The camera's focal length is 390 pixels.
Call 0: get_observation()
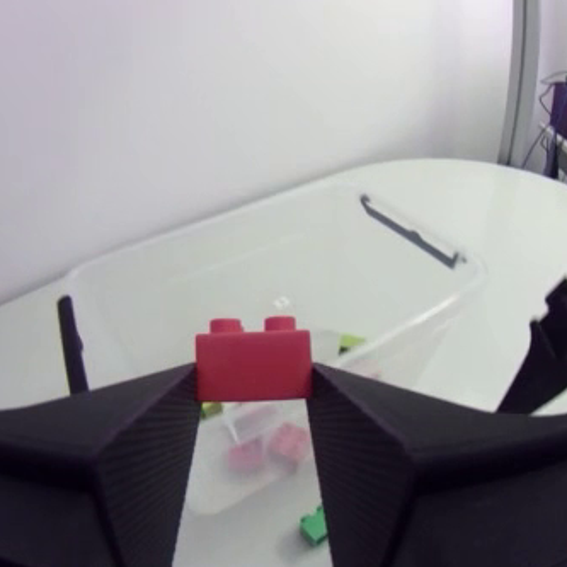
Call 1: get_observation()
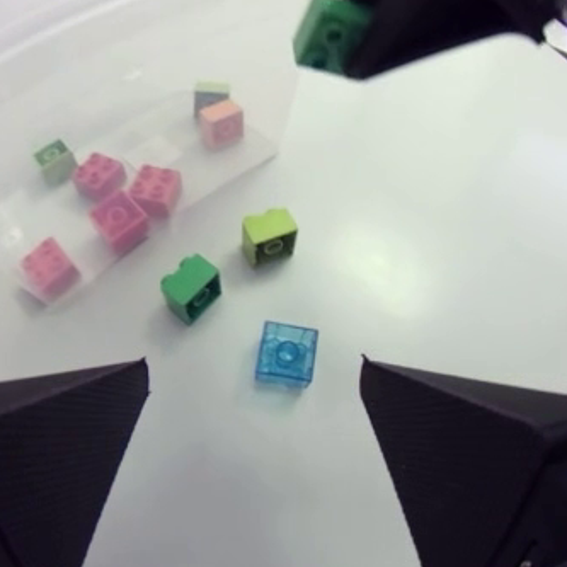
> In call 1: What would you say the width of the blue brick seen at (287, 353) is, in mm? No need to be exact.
33 millimeters.
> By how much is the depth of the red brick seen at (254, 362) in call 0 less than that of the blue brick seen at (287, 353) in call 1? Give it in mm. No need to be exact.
111 millimeters.
